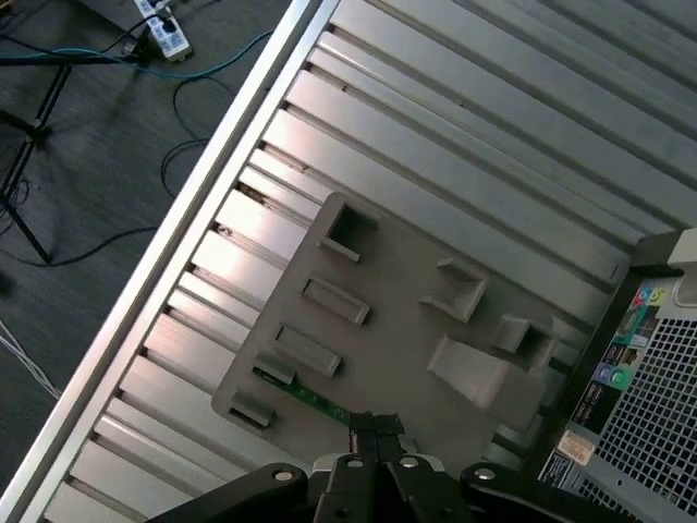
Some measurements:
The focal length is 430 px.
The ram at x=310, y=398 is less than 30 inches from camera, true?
yep

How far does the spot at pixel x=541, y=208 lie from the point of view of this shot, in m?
0.370 metres or so.

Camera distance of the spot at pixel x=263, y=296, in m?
Its depth is about 0.360 metres.

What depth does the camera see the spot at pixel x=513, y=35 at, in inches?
Approximately 14.8 inches.

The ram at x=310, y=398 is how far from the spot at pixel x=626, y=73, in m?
About 0.389 metres.

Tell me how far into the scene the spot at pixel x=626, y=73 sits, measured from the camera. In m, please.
The depth is 0.377 metres.

